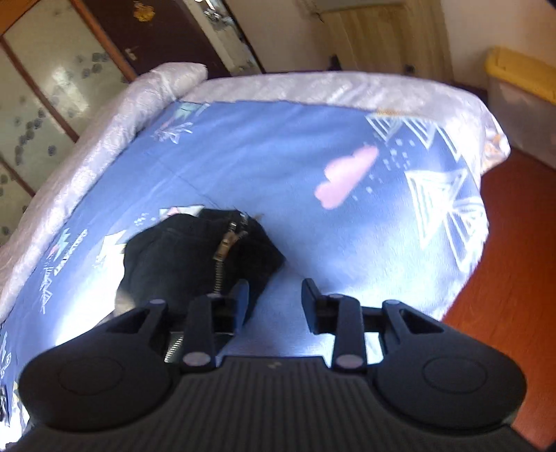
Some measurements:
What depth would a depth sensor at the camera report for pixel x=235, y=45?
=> 228.6 cm.
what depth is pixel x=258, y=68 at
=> 185.8 cm.
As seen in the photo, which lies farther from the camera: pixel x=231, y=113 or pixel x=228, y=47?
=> Pixel x=228, y=47.
